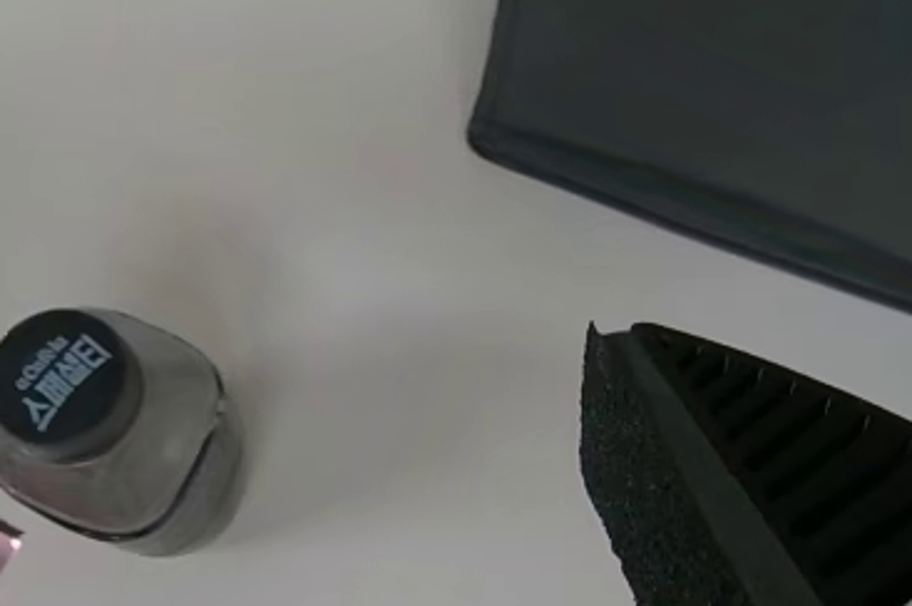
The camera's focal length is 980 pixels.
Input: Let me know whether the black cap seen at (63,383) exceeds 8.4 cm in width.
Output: no
